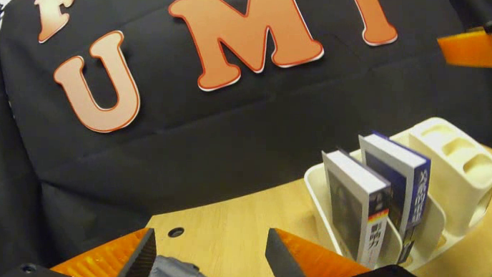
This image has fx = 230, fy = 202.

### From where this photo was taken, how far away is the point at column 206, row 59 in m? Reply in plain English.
I'd estimate 0.585 meters.

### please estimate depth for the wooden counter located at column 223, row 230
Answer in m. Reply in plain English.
0.593 meters, roughly.

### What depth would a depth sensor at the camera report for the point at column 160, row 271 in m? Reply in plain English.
That's 0.427 meters.

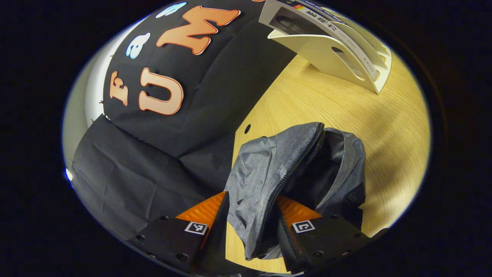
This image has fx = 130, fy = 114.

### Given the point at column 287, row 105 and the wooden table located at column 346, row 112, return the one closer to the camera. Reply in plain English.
It looks like the wooden table located at column 346, row 112 is nearer.

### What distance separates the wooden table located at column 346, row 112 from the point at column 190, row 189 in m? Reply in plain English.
Somewhere around 0.983 meters.

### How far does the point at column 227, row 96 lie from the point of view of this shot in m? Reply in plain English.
Around 0.616 meters.

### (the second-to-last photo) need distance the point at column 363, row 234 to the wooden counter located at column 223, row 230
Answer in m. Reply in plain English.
About 0.441 meters.

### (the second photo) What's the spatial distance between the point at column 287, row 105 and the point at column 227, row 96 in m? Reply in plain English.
It comes to 0.364 meters.

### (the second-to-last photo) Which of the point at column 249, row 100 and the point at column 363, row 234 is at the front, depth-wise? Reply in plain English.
the point at column 363, row 234

